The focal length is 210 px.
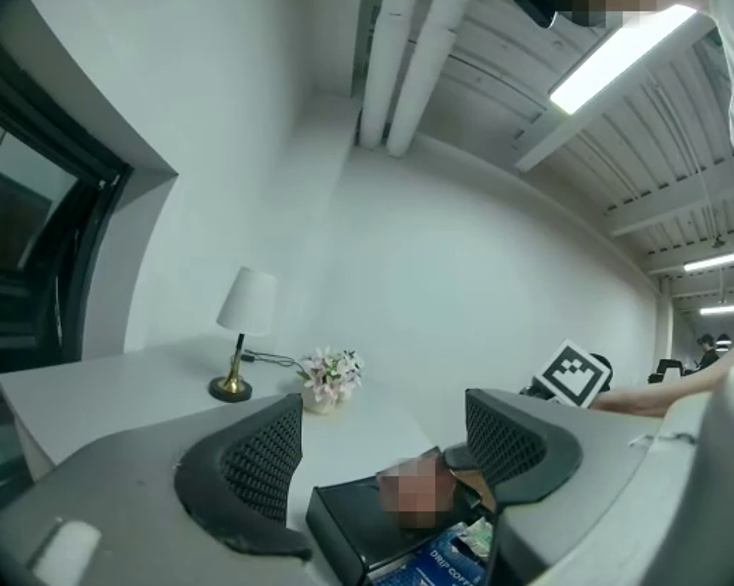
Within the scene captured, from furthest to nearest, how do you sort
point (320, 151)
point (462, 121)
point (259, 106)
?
point (462, 121) → point (320, 151) → point (259, 106)

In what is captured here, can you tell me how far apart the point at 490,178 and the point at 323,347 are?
1847 millimetres

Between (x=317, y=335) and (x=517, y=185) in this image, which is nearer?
(x=317, y=335)

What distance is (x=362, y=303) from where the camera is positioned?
1.345 metres

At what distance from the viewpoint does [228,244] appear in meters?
0.968

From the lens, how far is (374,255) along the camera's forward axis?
53.78 inches

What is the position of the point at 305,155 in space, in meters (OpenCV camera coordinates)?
(-0.399, -0.865, 1.168)

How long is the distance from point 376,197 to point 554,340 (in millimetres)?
1891

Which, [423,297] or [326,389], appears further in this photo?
[423,297]

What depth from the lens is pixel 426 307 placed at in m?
1.377

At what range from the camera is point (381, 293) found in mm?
1358

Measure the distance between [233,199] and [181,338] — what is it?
0.683 metres

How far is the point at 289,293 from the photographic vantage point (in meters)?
1.128

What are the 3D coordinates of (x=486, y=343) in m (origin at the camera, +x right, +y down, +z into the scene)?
(0.865, 0.372, 1.400)

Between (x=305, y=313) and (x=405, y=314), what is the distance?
63.8cm

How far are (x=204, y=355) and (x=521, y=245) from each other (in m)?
2.138

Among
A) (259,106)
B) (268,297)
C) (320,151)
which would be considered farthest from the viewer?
(320,151)

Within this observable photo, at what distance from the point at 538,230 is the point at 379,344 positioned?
5.449 feet

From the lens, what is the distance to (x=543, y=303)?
145.6 cm

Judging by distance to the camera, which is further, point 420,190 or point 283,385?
point 420,190

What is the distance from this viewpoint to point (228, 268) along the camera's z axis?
1039mm

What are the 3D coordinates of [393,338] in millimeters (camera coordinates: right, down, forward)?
(172, 297, 1351)

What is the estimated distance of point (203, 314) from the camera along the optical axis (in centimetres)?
89.8
